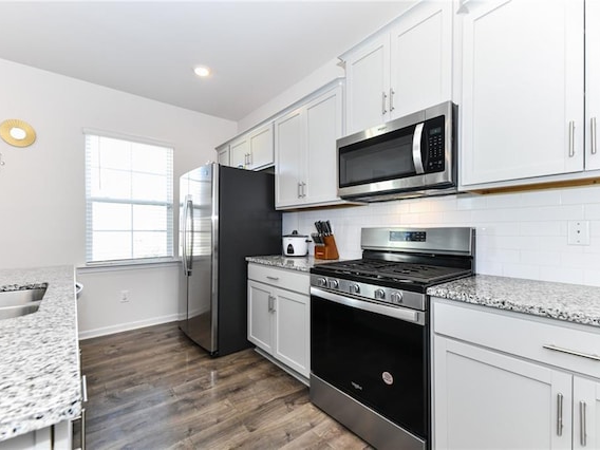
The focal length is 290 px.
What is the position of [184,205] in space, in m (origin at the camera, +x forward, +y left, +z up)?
(3.10, 1.28, 0.21)

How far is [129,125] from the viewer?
129 inches

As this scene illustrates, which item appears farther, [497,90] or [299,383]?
[299,383]

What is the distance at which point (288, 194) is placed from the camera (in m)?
2.76

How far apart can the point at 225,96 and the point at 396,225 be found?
8.35 feet

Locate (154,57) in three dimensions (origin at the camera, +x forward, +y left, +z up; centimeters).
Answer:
(262, 136, 156)

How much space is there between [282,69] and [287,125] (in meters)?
0.62

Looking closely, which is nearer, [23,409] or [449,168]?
[23,409]

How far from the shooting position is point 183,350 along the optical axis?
109 inches

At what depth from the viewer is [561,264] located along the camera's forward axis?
1.54 meters

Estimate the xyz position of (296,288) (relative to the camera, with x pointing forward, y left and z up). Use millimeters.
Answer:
(2177, 34, -483)

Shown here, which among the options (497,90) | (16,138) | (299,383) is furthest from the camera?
(16,138)

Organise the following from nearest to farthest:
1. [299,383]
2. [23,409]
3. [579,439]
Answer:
[23,409]
[579,439]
[299,383]

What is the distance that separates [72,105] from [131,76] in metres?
0.71

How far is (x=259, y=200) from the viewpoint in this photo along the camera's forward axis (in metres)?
2.92

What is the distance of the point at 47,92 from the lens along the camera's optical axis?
9.20ft

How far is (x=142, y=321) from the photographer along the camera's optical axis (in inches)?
131

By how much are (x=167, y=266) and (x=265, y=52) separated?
2.67 m

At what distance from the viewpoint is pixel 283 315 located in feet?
7.58

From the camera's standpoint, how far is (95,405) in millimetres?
1871

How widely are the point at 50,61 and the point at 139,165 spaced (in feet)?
3.97

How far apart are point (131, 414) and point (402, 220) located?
2.27 metres
